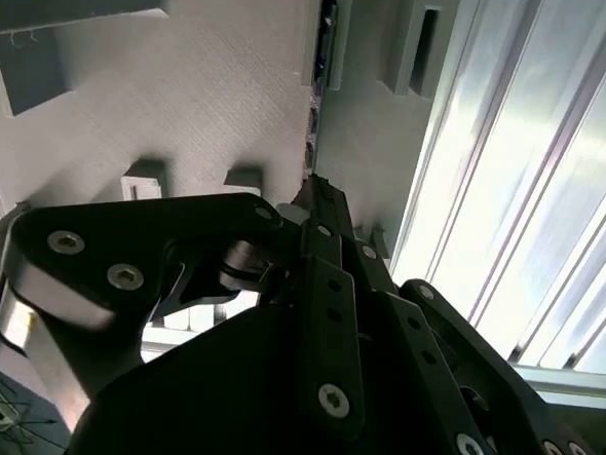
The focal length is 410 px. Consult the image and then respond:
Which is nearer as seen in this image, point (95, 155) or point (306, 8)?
point (306, 8)

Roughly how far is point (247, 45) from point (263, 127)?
0.115 feet

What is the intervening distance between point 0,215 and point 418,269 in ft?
0.769

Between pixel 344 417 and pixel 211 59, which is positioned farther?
pixel 211 59

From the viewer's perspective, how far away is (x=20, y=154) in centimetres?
19.0

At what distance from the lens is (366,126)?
0.607ft

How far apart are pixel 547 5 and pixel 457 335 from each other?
0.142 metres

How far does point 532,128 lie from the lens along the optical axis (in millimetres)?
191

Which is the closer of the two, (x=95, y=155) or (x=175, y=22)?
(x=175, y=22)

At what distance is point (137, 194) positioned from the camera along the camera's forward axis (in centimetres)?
19.1

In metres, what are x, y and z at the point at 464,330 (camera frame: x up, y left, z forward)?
(-0.029, -0.045, 0.114)

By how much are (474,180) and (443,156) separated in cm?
2.2

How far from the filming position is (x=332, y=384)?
6.9 cm

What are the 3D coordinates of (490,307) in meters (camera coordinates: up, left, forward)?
(-0.049, -0.114, 0.249)

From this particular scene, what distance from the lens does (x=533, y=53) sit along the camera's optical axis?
174 mm

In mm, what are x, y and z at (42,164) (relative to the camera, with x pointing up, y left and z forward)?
(30, 126, 193)

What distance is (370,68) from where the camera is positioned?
17.2 cm

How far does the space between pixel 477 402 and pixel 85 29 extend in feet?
0.622

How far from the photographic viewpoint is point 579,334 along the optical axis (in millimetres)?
261

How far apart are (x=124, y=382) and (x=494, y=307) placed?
238 mm

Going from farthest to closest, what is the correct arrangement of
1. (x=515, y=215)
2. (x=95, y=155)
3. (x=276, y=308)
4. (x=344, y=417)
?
(x=515, y=215) > (x=95, y=155) > (x=276, y=308) > (x=344, y=417)

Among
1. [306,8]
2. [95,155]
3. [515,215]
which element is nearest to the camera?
[306,8]

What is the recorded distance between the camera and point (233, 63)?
170mm
